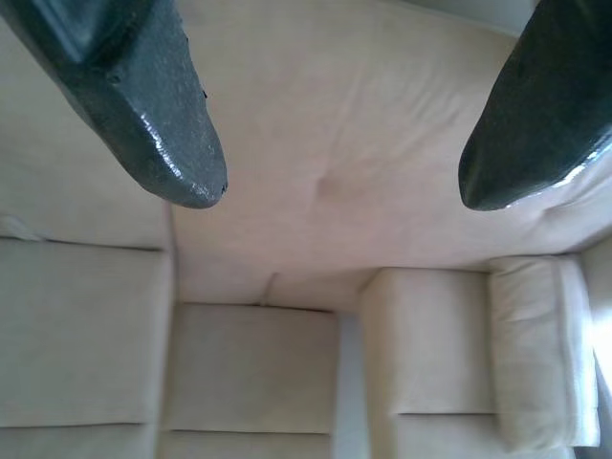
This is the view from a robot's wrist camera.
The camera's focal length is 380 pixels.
Find the distance between the spot at (192,139) and the camera. Use inches. Number only.
3.1
From the spot at (284,90), how far is the spot at (404,128)? Use inches. Number only.
8.8
If you measured straight from the spot at (192,139) to the spot at (128,316) with a ruler, what would you get? Use inches. Number only.
37.2
Which one is more in the foreground, the spot at (113,398) or the spot at (404,128)?
spot at (404,128)
